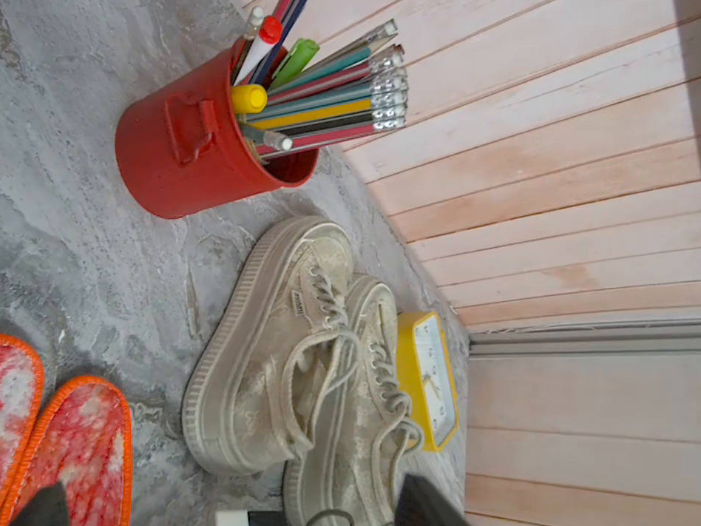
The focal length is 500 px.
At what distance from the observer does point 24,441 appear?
245 mm

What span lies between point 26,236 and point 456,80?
1.513 feet

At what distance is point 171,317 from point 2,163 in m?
0.155

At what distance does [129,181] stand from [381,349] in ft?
0.959

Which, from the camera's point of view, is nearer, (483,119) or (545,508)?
(483,119)

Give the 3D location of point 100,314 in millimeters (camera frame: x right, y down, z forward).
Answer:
(-164, 33, 302)

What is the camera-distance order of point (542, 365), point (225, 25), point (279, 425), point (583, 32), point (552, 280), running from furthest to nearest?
point (542, 365) → point (552, 280) → point (583, 32) → point (225, 25) → point (279, 425)

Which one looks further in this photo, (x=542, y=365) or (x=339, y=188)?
(x=542, y=365)

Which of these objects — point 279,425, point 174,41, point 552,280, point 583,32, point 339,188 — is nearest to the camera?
point 279,425

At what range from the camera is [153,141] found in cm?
30.5

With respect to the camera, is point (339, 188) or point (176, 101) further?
point (339, 188)

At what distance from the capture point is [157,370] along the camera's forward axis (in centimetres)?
33.8

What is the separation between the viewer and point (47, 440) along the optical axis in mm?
257

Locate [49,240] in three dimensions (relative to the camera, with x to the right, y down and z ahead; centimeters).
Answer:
(-18.5, -1.2, 27.5)

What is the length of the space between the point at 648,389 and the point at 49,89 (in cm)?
86.5

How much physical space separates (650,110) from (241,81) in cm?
47.1

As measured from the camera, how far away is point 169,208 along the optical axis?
0.341 m

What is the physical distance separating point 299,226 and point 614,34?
0.340 m

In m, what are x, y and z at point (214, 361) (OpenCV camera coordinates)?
(-0.105, 0.070, 0.370)

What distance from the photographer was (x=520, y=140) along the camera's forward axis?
62.7 centimetres

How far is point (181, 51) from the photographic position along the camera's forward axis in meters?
0.393

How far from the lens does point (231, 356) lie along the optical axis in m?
0.372

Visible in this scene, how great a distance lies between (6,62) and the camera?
258 millimetres
